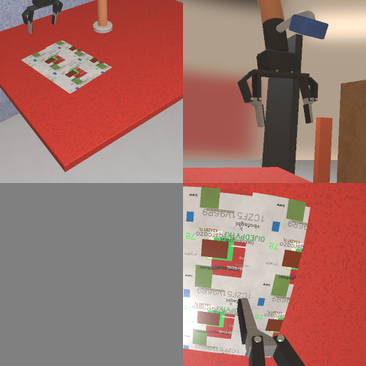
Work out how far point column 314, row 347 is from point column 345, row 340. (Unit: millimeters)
around 75 mm
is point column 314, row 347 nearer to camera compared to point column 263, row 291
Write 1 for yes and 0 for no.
0
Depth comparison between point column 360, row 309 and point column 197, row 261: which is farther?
point column 360, row 309
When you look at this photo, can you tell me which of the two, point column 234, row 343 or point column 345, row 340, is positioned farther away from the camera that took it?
point column 345, row 340
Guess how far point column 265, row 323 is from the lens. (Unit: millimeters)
around 340 mm
